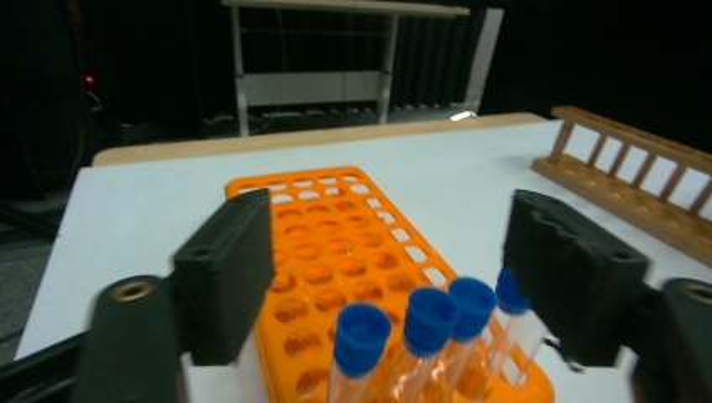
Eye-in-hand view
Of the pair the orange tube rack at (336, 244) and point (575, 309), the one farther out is the orange tube rack at (336, 244).
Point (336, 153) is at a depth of 48.0 centimetres.
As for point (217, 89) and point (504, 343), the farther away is point (217, 89).
